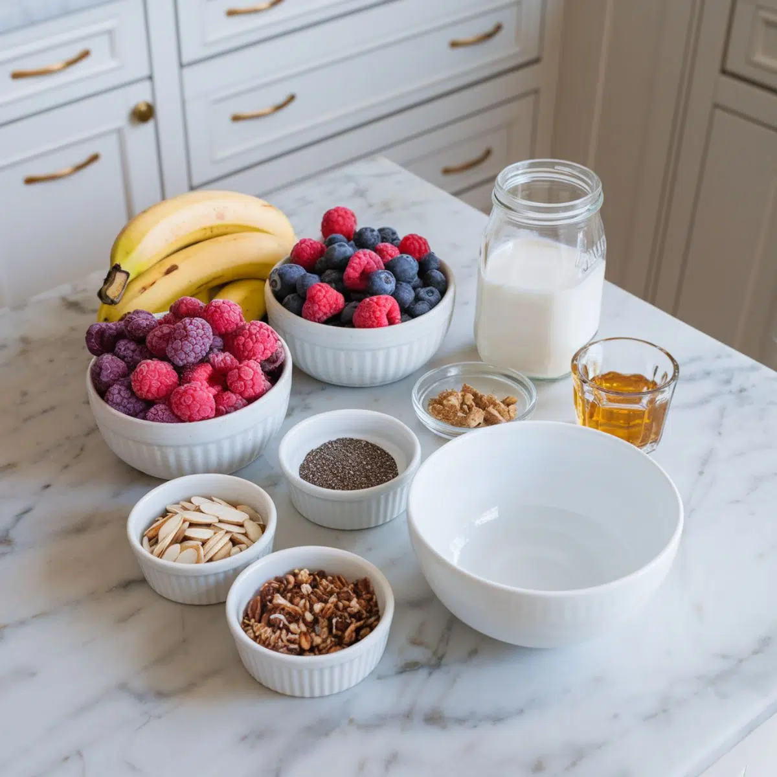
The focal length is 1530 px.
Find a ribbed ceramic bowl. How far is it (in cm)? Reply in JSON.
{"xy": [197, 436], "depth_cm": 94.5}
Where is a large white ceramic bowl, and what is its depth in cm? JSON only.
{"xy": [542, 531], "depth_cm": 93.2}
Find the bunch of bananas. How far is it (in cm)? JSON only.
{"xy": [197, 254], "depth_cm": 108.1}
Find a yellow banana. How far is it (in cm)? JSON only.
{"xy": [186, 232], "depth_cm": 108.9}
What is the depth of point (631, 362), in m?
1.029
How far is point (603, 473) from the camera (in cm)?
92.7
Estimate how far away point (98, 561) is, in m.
0.925
